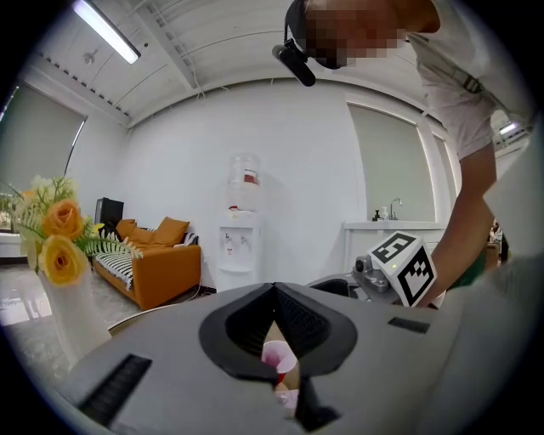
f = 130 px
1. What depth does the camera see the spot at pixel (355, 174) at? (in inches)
44.8
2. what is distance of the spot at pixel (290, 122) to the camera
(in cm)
124.7
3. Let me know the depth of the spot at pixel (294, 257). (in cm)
113.0
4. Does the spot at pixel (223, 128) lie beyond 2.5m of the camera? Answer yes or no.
no
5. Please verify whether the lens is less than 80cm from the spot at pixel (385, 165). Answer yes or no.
no
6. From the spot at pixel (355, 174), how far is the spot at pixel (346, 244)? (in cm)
70.9
